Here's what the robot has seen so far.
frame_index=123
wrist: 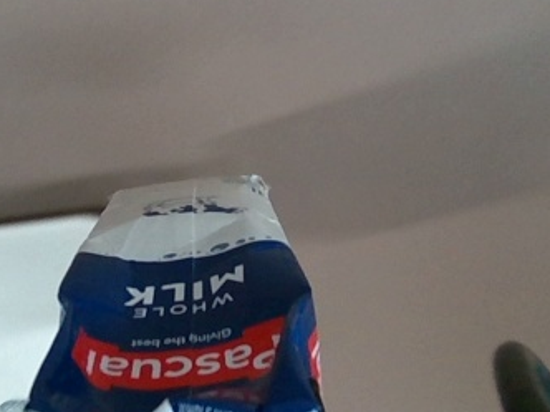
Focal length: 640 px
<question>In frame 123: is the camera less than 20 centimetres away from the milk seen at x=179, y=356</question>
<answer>yes</answer>
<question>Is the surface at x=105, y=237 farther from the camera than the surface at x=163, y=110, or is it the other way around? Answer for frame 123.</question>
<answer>surface at x=163, y=110</answer>
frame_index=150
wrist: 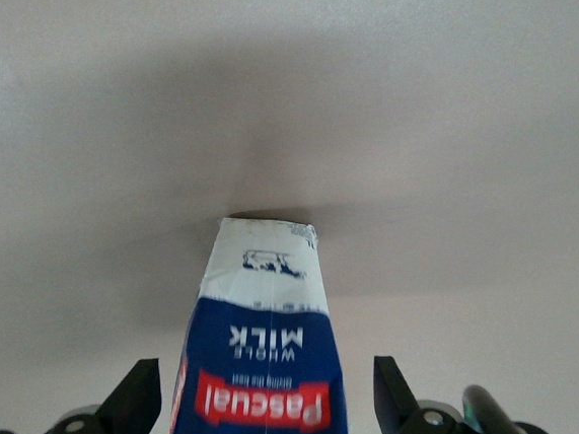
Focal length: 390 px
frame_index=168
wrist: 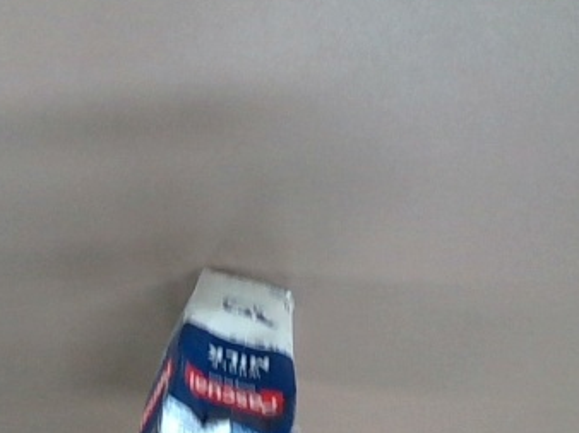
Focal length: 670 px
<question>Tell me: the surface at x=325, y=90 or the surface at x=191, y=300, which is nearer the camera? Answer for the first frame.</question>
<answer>surface at x=191, y=300</answer>
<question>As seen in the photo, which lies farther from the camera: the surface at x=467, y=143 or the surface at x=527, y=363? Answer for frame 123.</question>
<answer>surface at x=467, y=143</answer>
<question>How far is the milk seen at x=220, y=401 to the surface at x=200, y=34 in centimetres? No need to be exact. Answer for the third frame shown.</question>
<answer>26</answer>
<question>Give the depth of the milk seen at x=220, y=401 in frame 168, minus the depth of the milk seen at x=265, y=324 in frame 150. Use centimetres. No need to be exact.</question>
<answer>15</answer>
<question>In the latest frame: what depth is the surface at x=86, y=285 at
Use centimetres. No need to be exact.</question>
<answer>51</answer>
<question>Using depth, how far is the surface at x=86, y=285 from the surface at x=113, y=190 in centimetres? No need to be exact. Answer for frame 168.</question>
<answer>8</answer>
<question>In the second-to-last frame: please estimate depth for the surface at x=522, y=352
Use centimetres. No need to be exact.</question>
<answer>36</answer>
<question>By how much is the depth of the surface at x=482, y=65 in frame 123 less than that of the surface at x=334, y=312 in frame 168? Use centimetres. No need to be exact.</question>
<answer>14</answer>
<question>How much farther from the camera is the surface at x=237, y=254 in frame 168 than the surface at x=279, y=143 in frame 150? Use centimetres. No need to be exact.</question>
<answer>22</answer>
